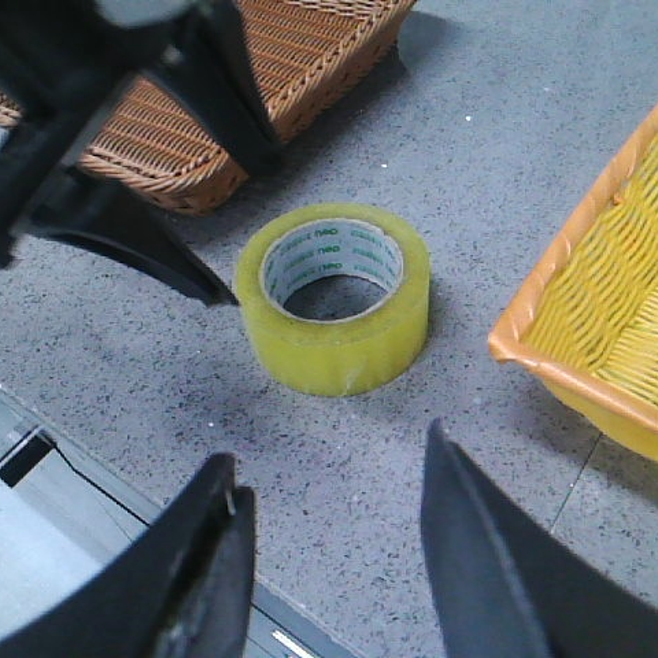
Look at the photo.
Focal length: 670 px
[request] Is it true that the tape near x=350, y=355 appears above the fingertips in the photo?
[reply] Yes.
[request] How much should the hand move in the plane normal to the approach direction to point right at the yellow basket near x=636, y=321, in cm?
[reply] To center the yellow basket near x=636, y=321 on the tool axis, the gripper moves 17.0 centimetres to the right and 6.5 centimetres down.
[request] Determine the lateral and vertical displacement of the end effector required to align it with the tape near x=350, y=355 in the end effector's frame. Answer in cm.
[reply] Aligning the claw with the tape near x=350, y=355 in the end effector's frame takes 1.1 centimetres to the right and 7.4 centimetres down.
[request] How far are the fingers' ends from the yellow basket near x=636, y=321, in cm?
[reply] roughly 31.1 centimetres
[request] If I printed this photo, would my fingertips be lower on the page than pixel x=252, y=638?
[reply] No.
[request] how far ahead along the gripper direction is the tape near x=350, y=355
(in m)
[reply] Roughly 0.225 metres ahead of the tips.
